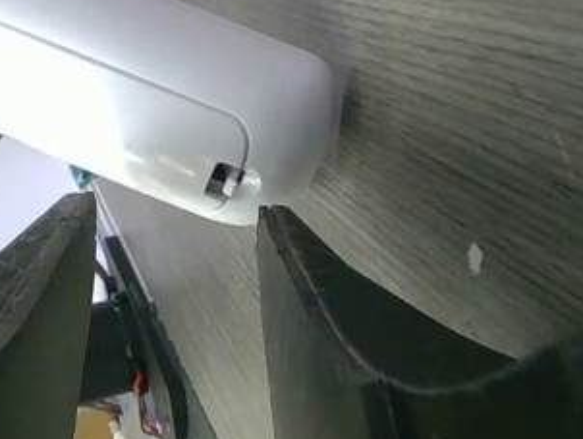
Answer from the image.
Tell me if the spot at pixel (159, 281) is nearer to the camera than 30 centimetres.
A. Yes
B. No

B. No

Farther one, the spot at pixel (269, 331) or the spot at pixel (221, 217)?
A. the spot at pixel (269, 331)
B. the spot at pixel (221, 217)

B. the spot at pixel (221, 217)

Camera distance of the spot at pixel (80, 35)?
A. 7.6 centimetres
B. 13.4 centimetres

B. 13.4 centimetres

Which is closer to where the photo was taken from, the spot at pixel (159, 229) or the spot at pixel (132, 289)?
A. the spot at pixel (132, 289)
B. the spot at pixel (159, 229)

B. the spot at pixel (159, 229)

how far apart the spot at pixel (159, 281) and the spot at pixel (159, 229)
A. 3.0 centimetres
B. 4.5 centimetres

B. 4.5 centimetres

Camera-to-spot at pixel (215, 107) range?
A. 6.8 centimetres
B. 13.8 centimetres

B. 13.8 centimetres

